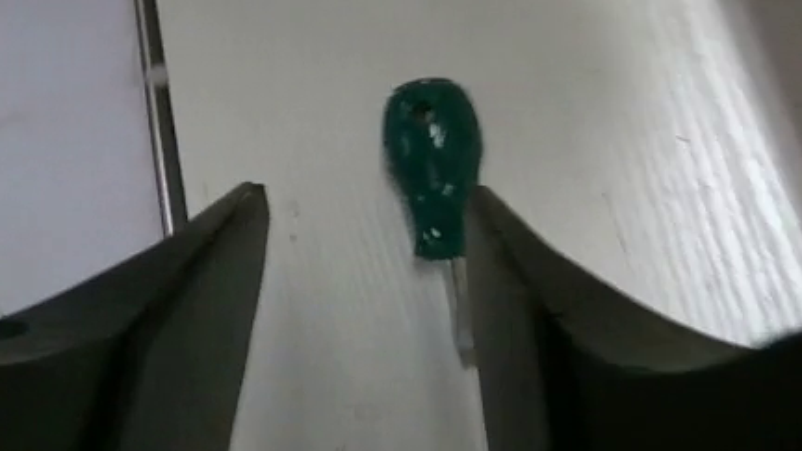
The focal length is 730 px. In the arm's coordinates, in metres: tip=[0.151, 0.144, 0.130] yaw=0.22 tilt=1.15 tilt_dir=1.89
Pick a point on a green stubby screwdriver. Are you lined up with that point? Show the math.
Green stubby screwdriver: pixel (431, 153)
Spot straight below the gripper: (436, 241)
Offset right in the image ≈ 0.000 m
Offset up in the image ≈ 0.028 m
Image right, in the arm's axes = (cos(yaw), sin(yaw)) = (cos(0.22), sin(0.22)) = (0.976, 0.218)
Image up, in the arm's axes = (-sin(yaw), cos(yaw)) = (-0.218, 0.976)
Move = offset right × image right + offset up × image up = 0.000 × (0.976, 0.218) + 0.028 × (-0.218, 0.976) = (-0.006, 0.027) m
Target = tip + move = (0.151, 0.144) + (-0.006, 0.027) = (0.145, 0.171) m
Length of the move = √((-0.006)² + 0.027²) = 0.028 m
Lined up (within 0.02 m)? 0.028 ≥ 0.02, so no
